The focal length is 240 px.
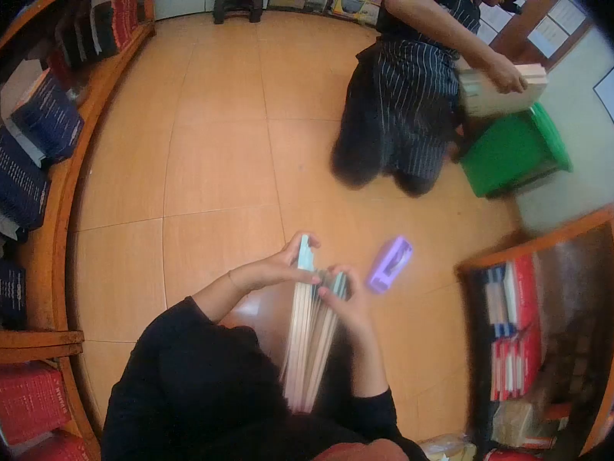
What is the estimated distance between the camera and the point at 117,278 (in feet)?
1.839

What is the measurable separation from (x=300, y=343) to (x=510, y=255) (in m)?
0.845

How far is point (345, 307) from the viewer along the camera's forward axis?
35.9 cm

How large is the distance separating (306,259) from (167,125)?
879 mm

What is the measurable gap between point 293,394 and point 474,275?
814 mm

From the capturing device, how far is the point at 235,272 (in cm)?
37.5

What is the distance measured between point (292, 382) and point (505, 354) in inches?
34.83

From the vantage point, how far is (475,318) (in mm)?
727

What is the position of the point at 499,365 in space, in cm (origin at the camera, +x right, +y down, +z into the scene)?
(76.8, 52.2, 57.7)

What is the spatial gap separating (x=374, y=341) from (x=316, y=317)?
0.352 ft

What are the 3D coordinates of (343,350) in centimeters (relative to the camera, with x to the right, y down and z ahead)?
(6.7, 21.5, 38.3)

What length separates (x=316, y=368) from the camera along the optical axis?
1.088ft

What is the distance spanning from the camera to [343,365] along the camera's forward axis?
374 mm

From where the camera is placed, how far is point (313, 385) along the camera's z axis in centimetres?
31.9

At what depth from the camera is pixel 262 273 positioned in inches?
14.79

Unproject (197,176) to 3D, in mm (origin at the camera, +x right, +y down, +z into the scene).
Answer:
(-387, -193, 756)

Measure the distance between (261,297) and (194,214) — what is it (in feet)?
1.125

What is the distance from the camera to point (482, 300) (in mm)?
697
